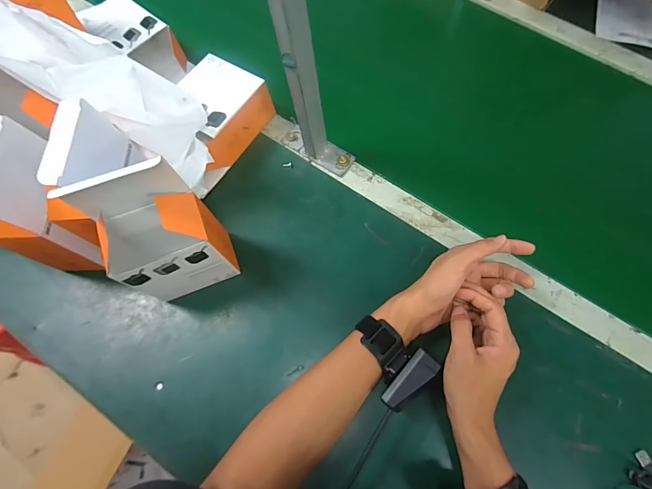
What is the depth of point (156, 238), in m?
0.35
